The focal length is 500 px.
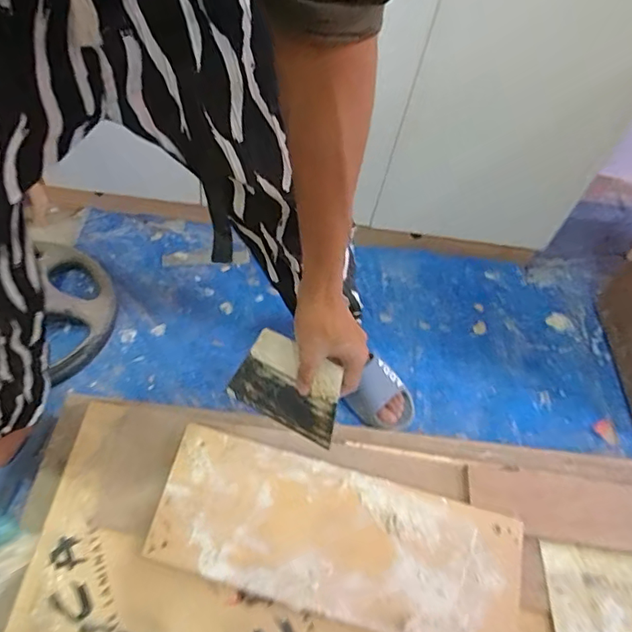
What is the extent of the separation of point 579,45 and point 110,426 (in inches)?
41.56

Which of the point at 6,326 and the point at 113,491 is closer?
the point at 6,326

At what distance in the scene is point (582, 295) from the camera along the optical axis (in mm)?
1336

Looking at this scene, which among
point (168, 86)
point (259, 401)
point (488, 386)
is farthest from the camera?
point (488, 386)

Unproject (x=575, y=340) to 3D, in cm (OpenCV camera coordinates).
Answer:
(57.7, 6.6, 124.0)

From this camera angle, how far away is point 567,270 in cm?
137.9

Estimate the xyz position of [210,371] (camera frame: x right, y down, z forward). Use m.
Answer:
(-0.225, 0.117, 1.001)

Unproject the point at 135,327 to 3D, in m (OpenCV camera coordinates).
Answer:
(-0.406, 0.028, 1.054)

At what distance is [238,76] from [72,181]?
0.688 metres

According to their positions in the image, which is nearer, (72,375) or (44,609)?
(44,609)

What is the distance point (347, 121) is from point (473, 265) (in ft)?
3.283

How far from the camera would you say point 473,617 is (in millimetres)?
701

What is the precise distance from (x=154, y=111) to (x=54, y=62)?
4.03 inches

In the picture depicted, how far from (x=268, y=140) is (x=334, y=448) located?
51.6 cm

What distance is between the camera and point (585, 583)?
2.565 feet

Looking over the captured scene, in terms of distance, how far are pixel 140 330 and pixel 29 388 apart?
32.9cm

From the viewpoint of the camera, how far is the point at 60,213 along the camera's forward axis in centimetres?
126.0

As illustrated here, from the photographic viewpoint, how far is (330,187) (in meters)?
0.436

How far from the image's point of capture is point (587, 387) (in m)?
1.163

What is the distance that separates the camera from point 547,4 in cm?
100.3

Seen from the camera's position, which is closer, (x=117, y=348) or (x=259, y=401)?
(x=259, y=401)

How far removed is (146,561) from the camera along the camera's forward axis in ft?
2.246

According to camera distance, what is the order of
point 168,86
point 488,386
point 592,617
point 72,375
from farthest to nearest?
point 488,386
point 72,375
point 592,617
point 168,86
